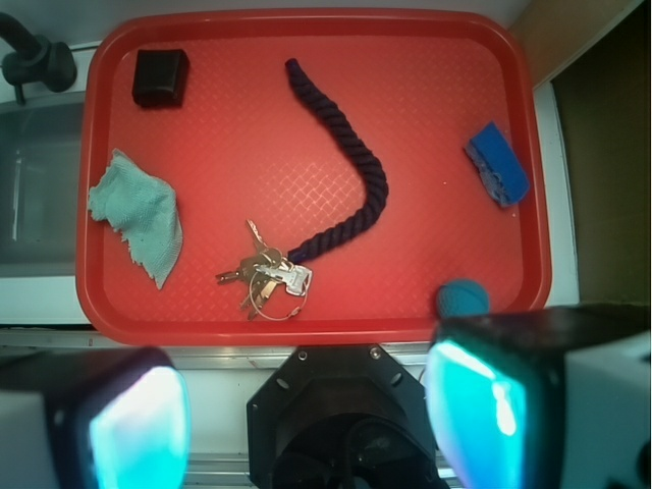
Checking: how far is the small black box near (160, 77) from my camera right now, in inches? 11.0 inches
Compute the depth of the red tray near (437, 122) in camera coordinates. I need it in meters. 0.291 meters
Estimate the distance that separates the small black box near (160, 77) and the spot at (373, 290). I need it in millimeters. 256 millimeters
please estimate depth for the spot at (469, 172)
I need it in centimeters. 28.7 centimeters
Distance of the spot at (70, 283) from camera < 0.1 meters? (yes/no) No
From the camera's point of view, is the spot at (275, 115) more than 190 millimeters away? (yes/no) Yes
